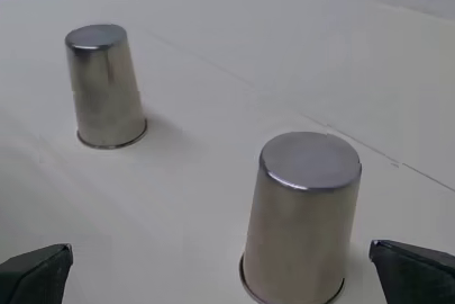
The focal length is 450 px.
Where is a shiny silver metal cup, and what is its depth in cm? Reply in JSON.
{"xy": [309, 171], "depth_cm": 19.2}
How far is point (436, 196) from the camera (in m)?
0.288
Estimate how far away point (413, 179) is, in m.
0.302
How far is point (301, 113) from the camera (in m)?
0.375
